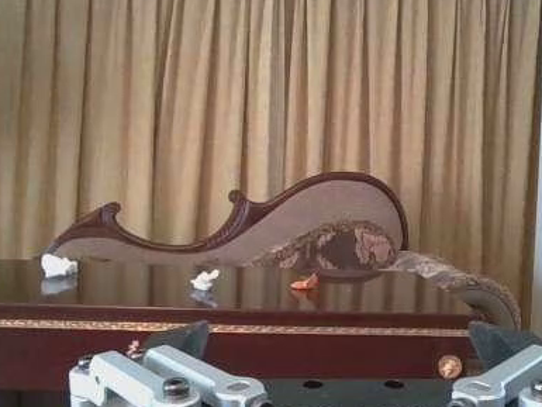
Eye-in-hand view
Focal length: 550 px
Query: What's the spatial distance between the spot at (17, 119) and the spot at (3, 217)? (in metres) Number only.
Result: 0.54
Query: For this image, is the spot at (144, 7) less than 5 meters away from the camera?
Result: Yes.
Query: Checking: how far is the spot at (144, 71) from my camera right now? (in metres) Number only.
Result: 3.06
Query: Between the spot at (144, 71) and the spot at (230, 204), how far is it? (in metres) Number only.
Result: 0.87
